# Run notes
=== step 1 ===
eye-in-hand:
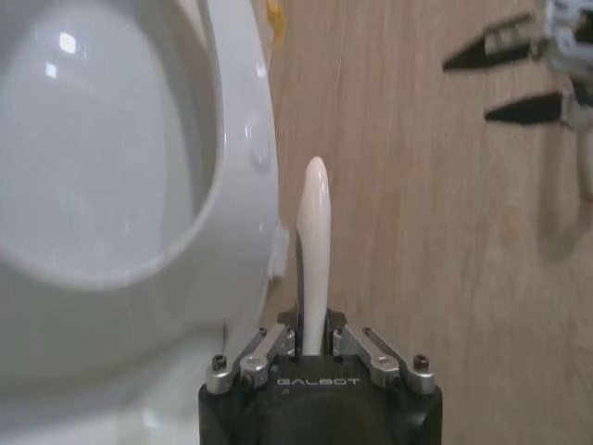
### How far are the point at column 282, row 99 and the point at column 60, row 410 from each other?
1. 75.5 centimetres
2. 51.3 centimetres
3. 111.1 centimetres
1

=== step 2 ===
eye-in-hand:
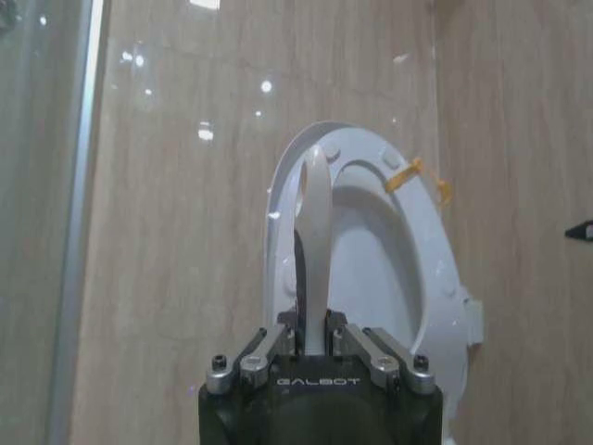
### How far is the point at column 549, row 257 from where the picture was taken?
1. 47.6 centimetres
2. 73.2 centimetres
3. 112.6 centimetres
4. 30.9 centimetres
2

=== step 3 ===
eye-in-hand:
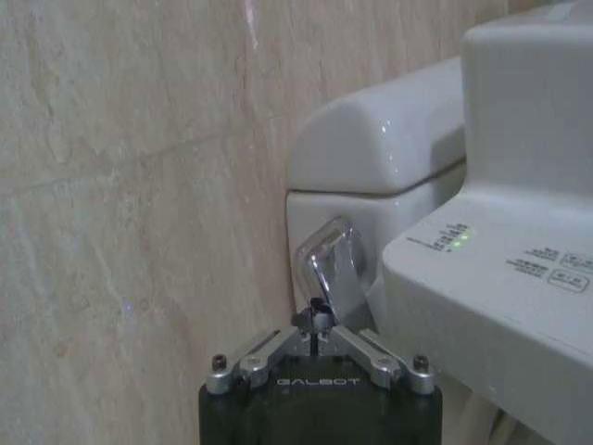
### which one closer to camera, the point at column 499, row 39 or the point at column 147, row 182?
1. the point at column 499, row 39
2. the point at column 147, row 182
1

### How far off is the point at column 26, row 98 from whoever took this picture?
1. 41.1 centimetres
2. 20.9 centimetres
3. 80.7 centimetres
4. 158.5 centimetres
2

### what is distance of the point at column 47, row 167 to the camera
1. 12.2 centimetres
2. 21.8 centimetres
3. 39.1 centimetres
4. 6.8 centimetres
2

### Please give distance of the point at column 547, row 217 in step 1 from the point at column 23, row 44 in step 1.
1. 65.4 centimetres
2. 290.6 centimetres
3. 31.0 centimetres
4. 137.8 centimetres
1

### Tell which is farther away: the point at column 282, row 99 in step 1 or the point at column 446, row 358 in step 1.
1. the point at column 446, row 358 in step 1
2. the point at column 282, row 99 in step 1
2

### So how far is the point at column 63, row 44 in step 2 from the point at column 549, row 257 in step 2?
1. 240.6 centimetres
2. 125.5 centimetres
2

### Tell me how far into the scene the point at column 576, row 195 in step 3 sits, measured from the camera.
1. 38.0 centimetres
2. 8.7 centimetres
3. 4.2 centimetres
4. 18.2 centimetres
4

